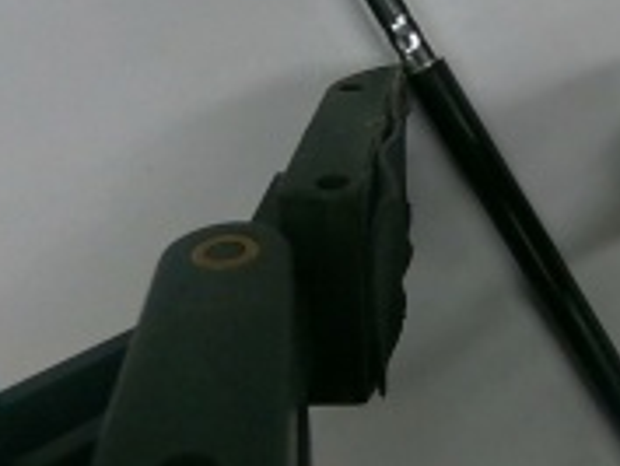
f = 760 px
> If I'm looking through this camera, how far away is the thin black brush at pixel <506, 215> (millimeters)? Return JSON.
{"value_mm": 112}
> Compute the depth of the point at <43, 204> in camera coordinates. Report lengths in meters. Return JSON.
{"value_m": 0.123}
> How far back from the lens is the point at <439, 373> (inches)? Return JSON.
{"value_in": 4.7}
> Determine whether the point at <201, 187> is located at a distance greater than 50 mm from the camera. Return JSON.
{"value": true}
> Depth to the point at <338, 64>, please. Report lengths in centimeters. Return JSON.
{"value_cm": 11.1}
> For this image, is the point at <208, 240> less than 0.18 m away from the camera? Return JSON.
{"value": true}
